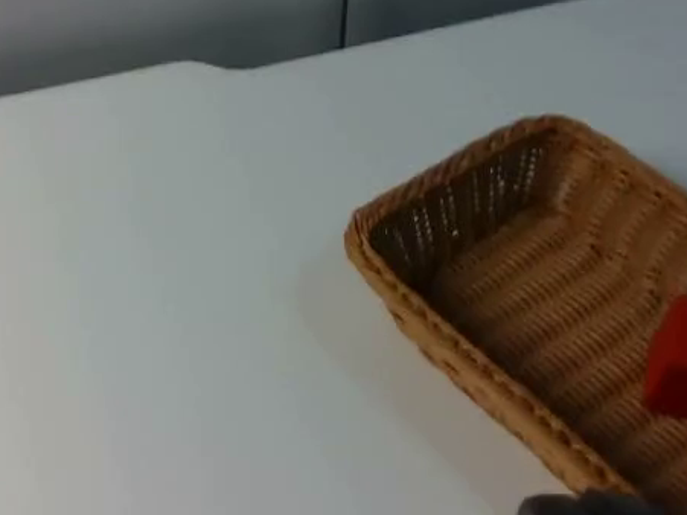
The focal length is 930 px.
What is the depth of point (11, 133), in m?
0.74
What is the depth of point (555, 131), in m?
0.61
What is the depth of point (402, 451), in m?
0.54
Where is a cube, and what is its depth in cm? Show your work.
Pixel: (683, 358)
Endpoints: (677, 299), (677, 418)
Apparent size = 418 - 299 = 119 px
Real size ≈ 6.6 cm
Distance from the camera = focal length × real size / apparent size = 930 × 6.6 / 119 = 51.6 cm
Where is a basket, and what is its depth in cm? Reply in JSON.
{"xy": [454, 343], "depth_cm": 51.0}
